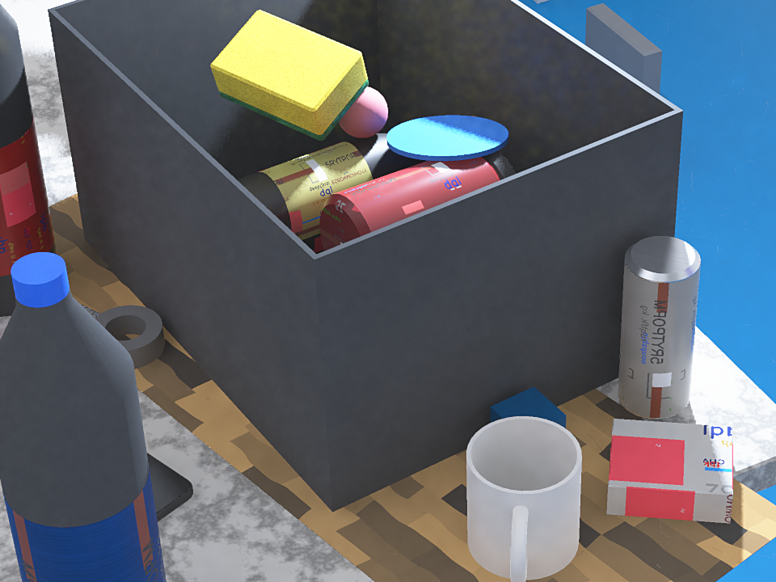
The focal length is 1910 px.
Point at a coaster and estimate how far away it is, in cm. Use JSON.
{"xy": [447, 137], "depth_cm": 144.5}
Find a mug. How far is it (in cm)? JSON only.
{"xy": [523, 518], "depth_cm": 122.9}
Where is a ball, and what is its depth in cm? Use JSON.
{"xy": [365, 115], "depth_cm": 145.9}
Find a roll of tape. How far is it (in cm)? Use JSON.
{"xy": [136, 325], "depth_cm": 150.1}
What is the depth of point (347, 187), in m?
1.454
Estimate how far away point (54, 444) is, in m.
1.077
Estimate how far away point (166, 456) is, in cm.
139.3
